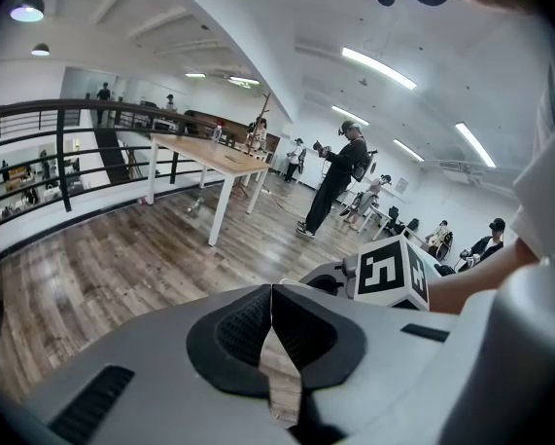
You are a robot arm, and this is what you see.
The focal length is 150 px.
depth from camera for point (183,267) 3 feet
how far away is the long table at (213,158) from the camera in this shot 3 feet
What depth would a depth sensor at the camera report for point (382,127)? 13 feet
